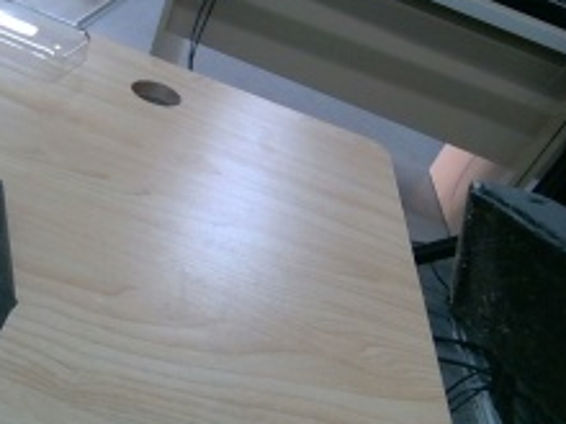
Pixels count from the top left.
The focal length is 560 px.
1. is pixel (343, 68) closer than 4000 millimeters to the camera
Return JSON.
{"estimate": true}
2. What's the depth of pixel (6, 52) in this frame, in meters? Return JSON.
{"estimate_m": 0.450}
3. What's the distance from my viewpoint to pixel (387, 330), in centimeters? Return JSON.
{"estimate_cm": 36.6}
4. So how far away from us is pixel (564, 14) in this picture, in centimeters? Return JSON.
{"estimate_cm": 129.5}
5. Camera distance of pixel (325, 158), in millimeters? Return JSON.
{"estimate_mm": 529}
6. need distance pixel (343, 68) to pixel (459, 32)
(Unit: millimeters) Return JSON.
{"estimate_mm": 282}
